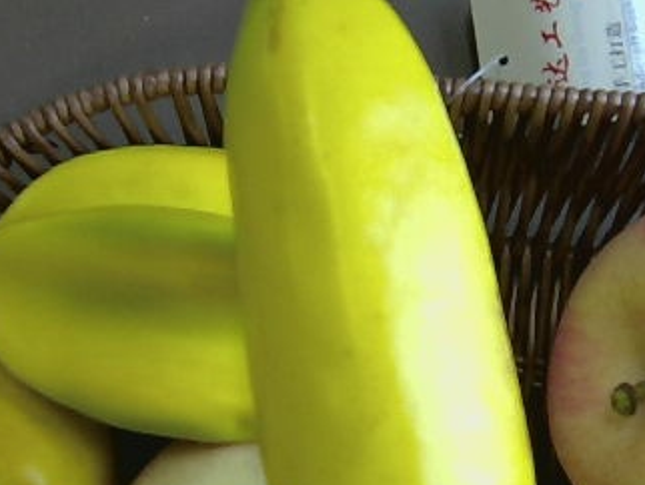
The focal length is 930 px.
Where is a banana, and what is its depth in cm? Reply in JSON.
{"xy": [395, 445], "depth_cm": 10.4}
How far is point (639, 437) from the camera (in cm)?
18.5
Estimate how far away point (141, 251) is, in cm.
19.2
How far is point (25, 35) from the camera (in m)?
0.270
